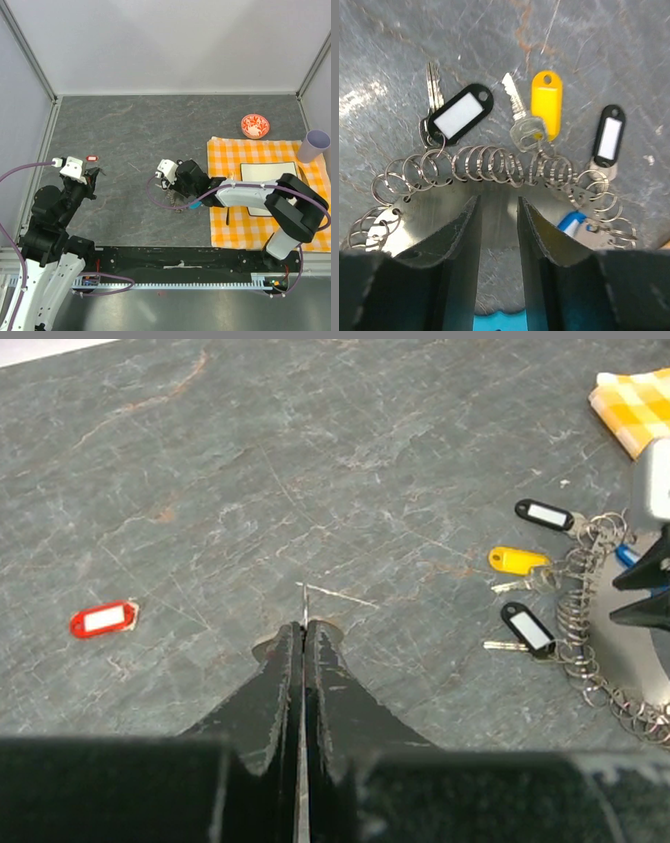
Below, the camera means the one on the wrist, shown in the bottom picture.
The red tag at pixel <108, 620> is how far from the camera?
(A) 28.1 centimeters
(B) 18.3 centimeters
(C) 43.1 centimeters
(D) 66.0 centimeters
(C) 43.1 centimeters
Pixel <275, 346> is how far from the camera?
(A) 108.6 centimeters
(B) 60.3 centimeters
(C) 33.5 centimeters
(D) 195.6 centimeters
(B) 60.3 centimeters
Pixel <608, 729> is how far from the camera?
(A) 39.6 centimeters
(B) 23.2 centimeters
(C) 67.6 centimeters
(D) 115.5 centimeters
(A) 39.6 centimeters
